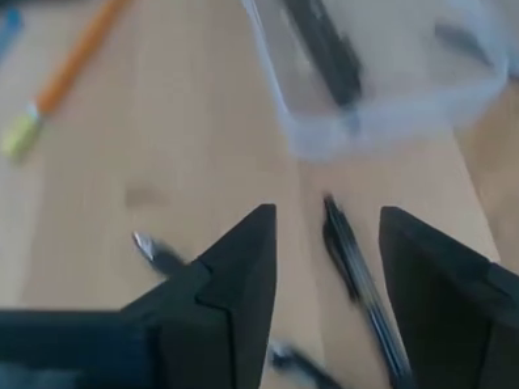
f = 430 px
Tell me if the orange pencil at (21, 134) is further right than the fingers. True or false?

false

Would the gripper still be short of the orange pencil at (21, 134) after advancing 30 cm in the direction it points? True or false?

false

